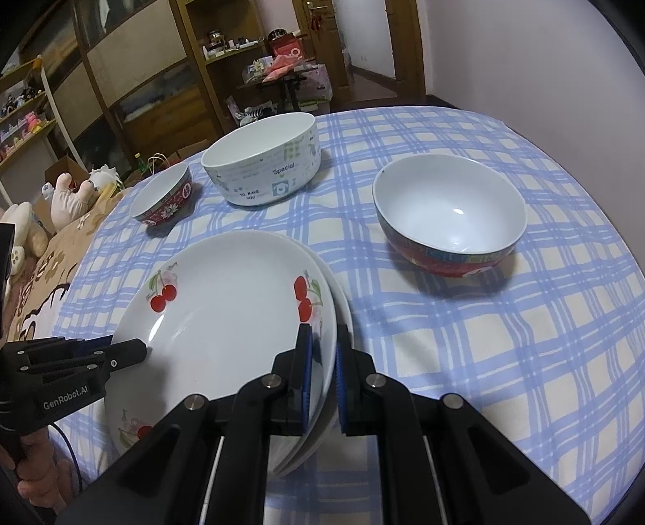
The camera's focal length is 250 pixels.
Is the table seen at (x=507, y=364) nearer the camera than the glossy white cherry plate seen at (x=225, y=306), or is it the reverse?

The table

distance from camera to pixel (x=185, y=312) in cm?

18.4 cm

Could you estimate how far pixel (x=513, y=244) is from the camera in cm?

11.0 cm

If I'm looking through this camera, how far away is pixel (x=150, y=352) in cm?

16.1 cm

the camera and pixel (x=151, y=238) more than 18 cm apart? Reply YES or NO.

YES

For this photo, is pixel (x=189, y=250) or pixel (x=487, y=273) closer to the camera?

Pixel (x=487, y=273)

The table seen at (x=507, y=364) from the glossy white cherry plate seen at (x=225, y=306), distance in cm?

19.8 cm

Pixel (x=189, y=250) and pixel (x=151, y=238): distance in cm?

17.4 cm

